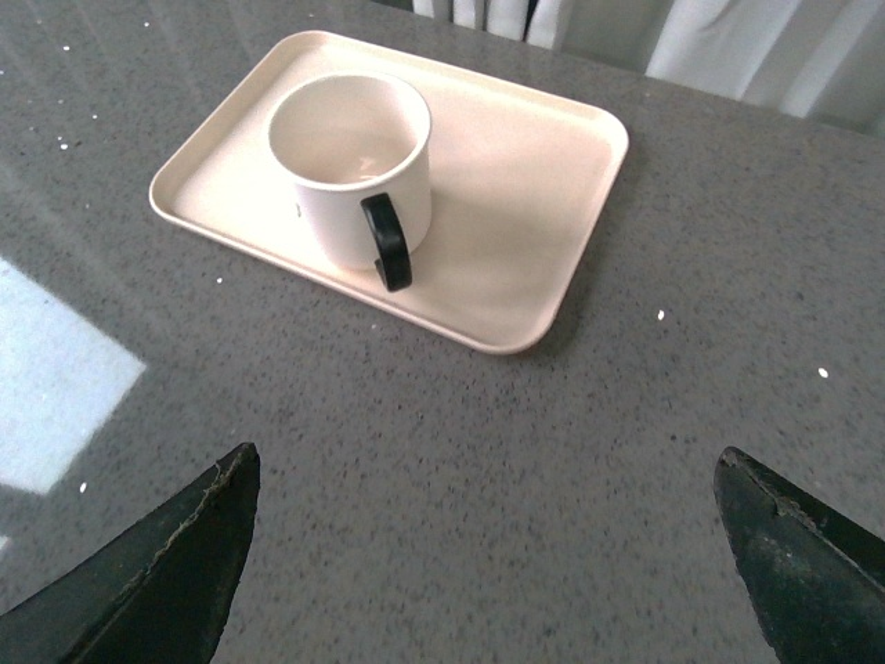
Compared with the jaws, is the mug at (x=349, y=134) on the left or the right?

left

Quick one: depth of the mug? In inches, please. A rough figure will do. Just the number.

14

